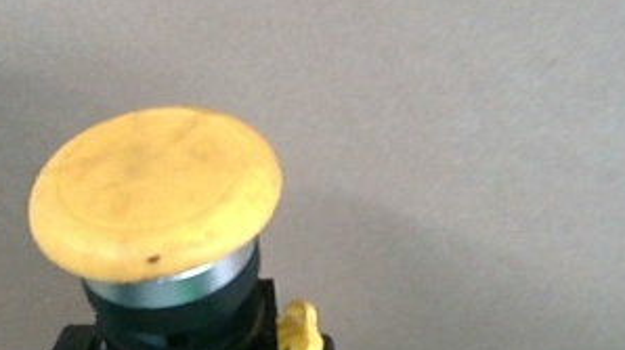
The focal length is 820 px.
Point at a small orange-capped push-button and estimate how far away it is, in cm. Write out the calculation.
Position in the image: (160, 191)
Opposite edges: (30, 224), (278, 162)
Span in pixels = √((278 − 30)² + (224 − 162)²) = 256 px
Real span ≈ 3.8 cm
Distance = focal length × real span ÷ span in pixels = 820 × 3.8 ÷ 256 = 12.2 cm
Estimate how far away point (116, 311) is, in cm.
12.2
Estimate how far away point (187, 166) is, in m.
0.123
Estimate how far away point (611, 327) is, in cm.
21.7
